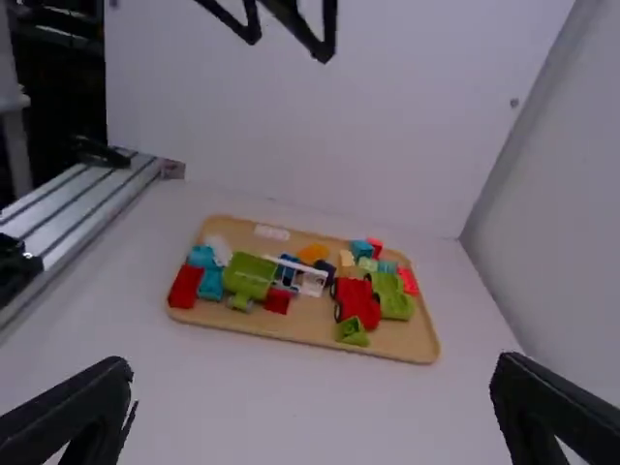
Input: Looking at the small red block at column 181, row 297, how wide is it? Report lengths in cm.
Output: About 3 cm.
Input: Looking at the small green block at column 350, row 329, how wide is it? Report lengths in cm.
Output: About 4 cm.
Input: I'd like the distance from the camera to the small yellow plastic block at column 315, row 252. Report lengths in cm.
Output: It's roughly 64 cm from the lens.
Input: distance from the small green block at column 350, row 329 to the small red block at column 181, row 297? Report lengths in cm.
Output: Around 22 cm, point to point.
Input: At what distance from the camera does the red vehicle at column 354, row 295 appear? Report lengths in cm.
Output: It's about 55 cm away.
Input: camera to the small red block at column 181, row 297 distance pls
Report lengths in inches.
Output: It's roughly 19 in from the lens.
